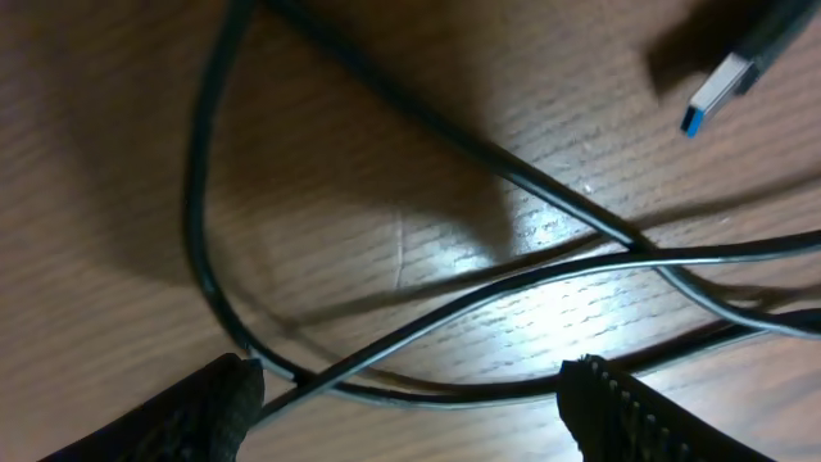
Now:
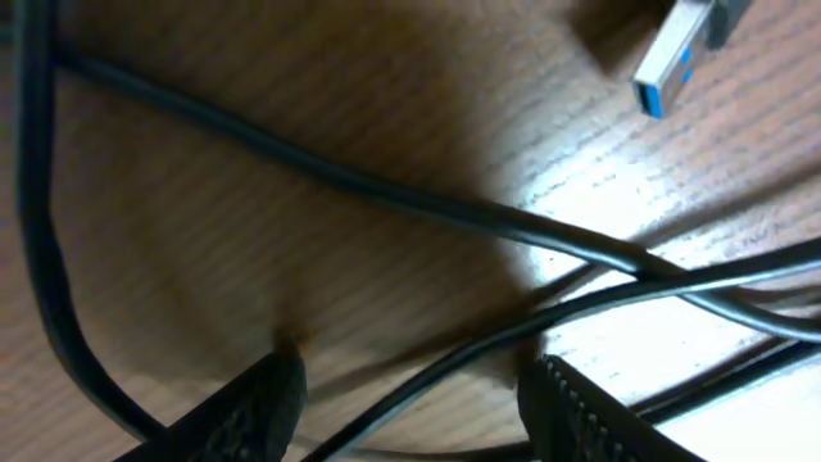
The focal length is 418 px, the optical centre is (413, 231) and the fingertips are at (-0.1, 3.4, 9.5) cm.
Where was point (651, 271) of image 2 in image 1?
[641, 246]
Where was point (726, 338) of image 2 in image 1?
[683, 316]
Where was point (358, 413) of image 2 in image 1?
[371, 340]
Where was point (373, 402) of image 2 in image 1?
[388, 331]
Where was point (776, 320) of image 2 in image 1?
[725, 306]
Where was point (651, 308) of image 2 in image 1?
[634, 280]
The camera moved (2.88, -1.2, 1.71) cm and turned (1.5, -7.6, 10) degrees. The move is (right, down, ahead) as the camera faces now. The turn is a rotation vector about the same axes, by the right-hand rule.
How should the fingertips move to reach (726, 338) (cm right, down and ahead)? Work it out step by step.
Same point in image 1: (683, 316)
Lens distortion: small
Corrected for the turn = (683, 316) rotated by (-1.5, 7.6, -10) degrees = (784, 278)
Disparity in y = 278 - 338 = -60 px
Pixels from centre = 278 - 231 = 47 px
Depth = (focal length * move down - pixels from centre * move ahead) / disparity = (418 * (-1.2) - 47 * 1.71) / (-60) = (-501.6 - 80.37) / (-60) = -581.97 / (-60) = 9.7 cm
Right of the camera = (x - centre x) * depth / focal length = (726 - 413) * 9.7 / 418 = 7.3 cm
Down from the camera = (y - centre y) * depth / focal length = (338 - 231) * 9.7 / 418 = 2.5 cm
From the fingertips = (right, down, depth) - fingertips = (7.3, 2.5, 9.7) - (-0.1, 3.4, 9.5) = (7.4, -0.9, 0.2) cm
Would the fingertips close on that exact spot? no
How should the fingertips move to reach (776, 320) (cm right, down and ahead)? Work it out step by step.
Same point in image 1: (725, 306)
Lens distortion: small
Corrected for the turn = (725, 306) rotated by (-1.5, 7.6, -10) degrees = (834, 260)
Disparity in y = 260 - 320 = -60 px
Pixels from centre = 260 - 231 = 29 px
Depth = (focal length * move down - pixels from centre * move ahead) / disparity = (418 * (-1.2) - 29 * 1.71) / (-60) = (-501.6 - 49.59) / (-60) = -551.19 / (-60) = 9.2 cm
Right of the camera = (x - centre x) * depth / focal length = (776 - 413) * 9.2 / 418 = 8.0 cm
Down from the camera = (y - centre y) * depth / focal length = (320 - 231) * 9.2 / 418 = 2.0 cm
From the fingertips = (right, down, depth) - fingertips = (8.0, 2.0, 9.2) - (-0.1, 3.4, 9.5) = (8.1, -1.4, -0.3) cm
Would the fingertips close on that exact spot? no
